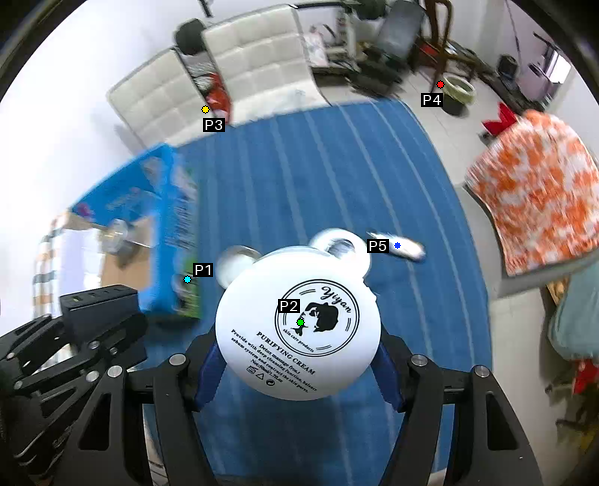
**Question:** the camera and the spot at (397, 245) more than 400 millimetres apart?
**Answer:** no

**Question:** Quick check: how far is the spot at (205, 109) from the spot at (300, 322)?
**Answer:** around 1078 millimetres

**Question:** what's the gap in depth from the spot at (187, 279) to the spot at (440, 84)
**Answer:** around 928 millimetres

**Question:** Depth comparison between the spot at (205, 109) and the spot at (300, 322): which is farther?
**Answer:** the spot at (205, 109)

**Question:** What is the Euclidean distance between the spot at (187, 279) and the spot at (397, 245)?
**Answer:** around 274 millimetres

